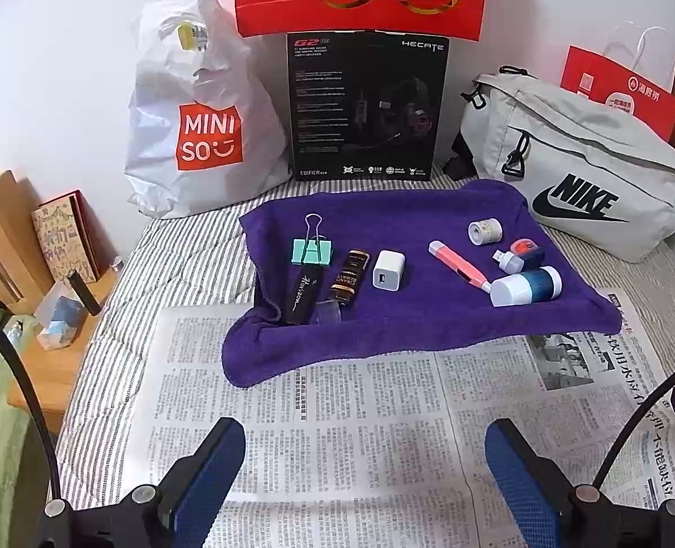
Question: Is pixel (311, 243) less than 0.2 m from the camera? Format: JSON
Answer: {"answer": false}

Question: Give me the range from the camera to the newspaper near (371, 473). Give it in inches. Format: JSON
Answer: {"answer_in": 8.5}

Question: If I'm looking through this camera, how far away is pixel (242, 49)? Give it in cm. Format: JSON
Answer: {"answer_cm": 34.4}

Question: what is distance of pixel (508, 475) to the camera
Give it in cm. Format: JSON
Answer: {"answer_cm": 7.9}

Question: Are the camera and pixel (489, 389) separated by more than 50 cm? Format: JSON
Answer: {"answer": false}

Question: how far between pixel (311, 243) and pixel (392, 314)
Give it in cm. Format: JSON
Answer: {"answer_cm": 12.0}

